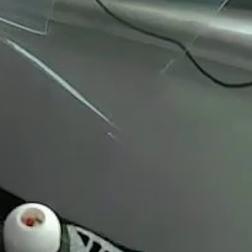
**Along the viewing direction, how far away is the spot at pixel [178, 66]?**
Its depth is about 38.5 cm.

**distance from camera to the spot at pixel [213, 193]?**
I'd estimate 42.8 cm.

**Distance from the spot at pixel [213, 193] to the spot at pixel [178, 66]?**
Estimated: 10.4 cm.

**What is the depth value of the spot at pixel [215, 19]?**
About 35.2 cm from the camera.

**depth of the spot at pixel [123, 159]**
Depth: 45.5 cm.

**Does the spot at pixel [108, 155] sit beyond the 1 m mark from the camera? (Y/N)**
N

